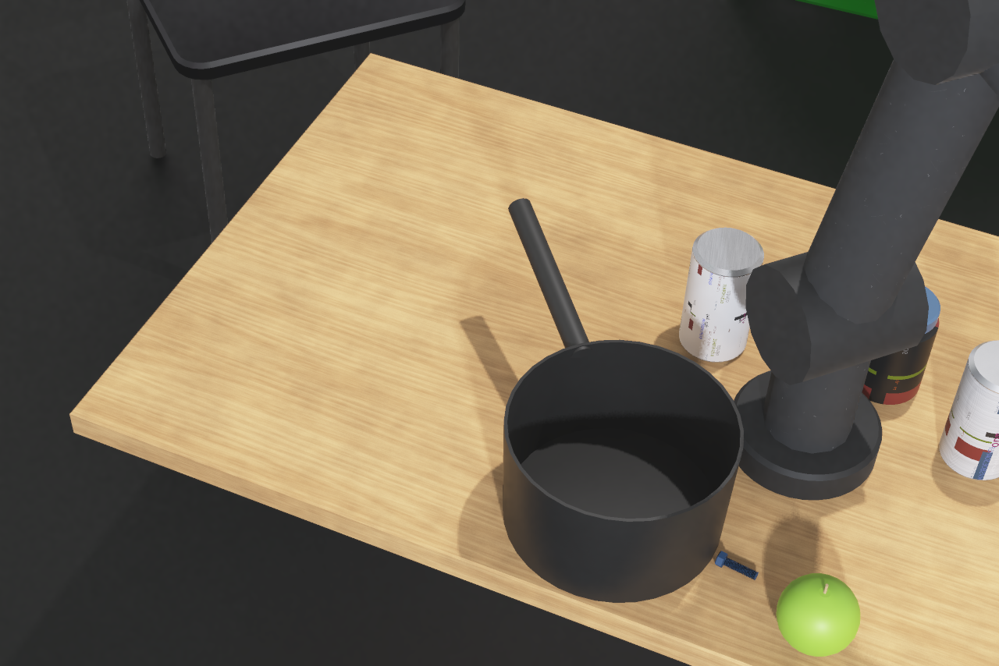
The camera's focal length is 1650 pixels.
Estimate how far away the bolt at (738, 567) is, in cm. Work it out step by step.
True size ≈ 3.7 cm
Edges: (716, 557), (756, 576)
Size in pixels = √((756 − 716)² + (576 − 557)²) = 44 px
Depth = focal length × true size ÷ size in pixels = 1650 × 3.7 ÷ 44 = 138.8 cm
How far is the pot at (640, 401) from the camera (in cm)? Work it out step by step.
True size ≈ 19.2 cm
Edges: (508, 399), (734, 404)
Size in pixels = √((734 − 508)² + (404 − 399)²) = 226 px
Depth = focal length × true size ÷ size in pixels = 1650 × 19.2 ÷ 226 = 140.2 cm
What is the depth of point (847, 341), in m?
1.342
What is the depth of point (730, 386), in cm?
156.5
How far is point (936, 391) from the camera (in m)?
1.570
